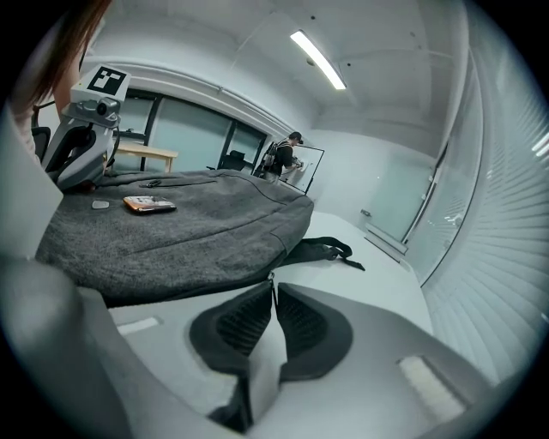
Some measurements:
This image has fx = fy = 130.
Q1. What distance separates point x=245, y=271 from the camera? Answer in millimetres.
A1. 93 mm

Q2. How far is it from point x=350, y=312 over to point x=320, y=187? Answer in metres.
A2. 3.188 m

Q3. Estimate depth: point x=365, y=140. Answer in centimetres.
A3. 221.0 cm

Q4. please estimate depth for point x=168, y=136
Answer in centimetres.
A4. 186.3 cm

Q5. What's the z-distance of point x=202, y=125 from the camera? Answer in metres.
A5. 2.169 m

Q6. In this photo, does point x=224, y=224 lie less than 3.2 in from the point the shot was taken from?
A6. no

